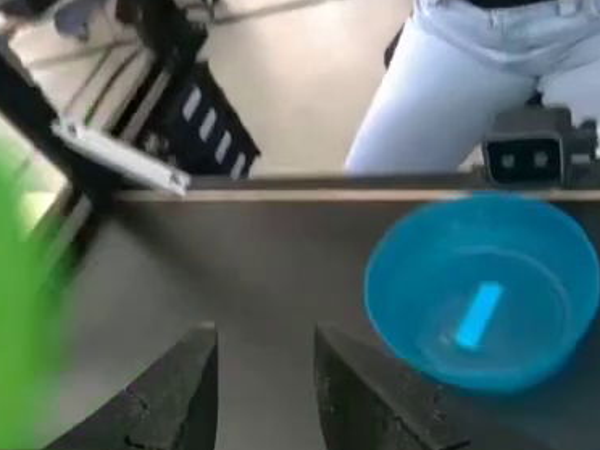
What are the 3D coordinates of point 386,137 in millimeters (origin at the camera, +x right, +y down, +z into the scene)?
(128, -134, 847)

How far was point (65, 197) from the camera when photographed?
582mm

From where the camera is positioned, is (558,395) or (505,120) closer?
(558,395)

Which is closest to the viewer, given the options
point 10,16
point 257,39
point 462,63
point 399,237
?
point 399,237

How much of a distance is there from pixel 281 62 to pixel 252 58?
18.8 centimetres

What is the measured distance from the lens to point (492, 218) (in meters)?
0.342

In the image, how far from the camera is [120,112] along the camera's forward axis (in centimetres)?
65.7

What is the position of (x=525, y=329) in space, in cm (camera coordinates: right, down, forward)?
(12.7, 6.1, 31.9)

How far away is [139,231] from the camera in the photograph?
518 millimetres

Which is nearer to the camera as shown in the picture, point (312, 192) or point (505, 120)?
point (505, 120)

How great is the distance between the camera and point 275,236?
1.455 feet

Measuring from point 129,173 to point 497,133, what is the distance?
352 millimetres

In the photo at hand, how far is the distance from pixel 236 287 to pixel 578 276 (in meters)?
0.234

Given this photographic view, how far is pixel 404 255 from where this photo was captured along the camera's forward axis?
1.152ft

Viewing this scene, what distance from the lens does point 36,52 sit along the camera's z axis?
293.8cm

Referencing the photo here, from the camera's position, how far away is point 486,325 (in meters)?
0.328

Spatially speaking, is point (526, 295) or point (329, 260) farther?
point (329, 260)

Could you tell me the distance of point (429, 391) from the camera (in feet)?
0.250

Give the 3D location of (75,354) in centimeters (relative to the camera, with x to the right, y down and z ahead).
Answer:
(-20.5, 11.7, 44.6)

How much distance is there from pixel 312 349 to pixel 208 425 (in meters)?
0.288

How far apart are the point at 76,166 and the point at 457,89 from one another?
0.527 m

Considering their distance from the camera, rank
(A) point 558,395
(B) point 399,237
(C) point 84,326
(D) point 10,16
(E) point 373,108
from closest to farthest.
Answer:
(A) point 558,395, (B) point 399,237, (C) point 84,326, (E) point 373,108, (D) point 10,16

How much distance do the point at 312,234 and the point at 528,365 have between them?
0.183 metres
